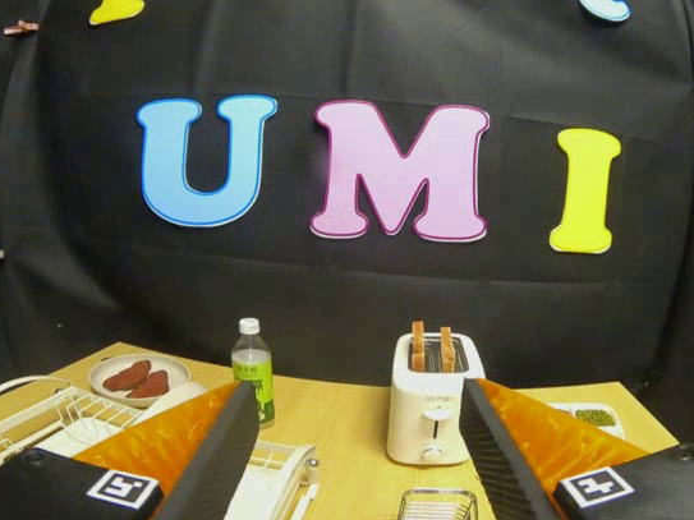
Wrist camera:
(1) What depth would a depth sensor at the camera report for the white dish rack at column 267, row 510 (cm)?
Solution: 35.2
(2) what is distance of the green bottle at column 254, row 371 to the camera
Answer in cm.
Solution: 58.4
(3) Give me the range from the camera to the white toaster at column 433, row 409. Answer in cm.
Solution: 47.9
(4) From the camera's viewpoint, is point column 528, row 304 closer in than point column 431, row 335? Yes or no?
Solution: no
(5) Pick the farther one: point column 156, row 348 or point column 248, row 351.
Solution: point column 156, row 348
